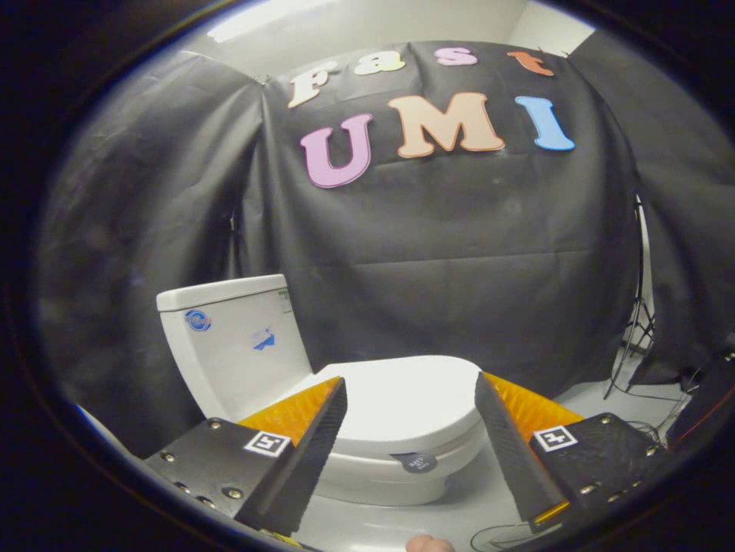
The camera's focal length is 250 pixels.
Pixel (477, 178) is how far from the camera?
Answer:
62.9 cm from the camera.
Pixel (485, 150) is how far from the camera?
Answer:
60.8 cm from the camera.
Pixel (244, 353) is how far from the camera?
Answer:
44.4 cm from the camera.
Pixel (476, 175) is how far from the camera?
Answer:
63.0 cm from the camera.
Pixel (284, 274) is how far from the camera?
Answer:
87.3 cm from the camera.
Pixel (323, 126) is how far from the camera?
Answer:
78.4 cm from the camera.
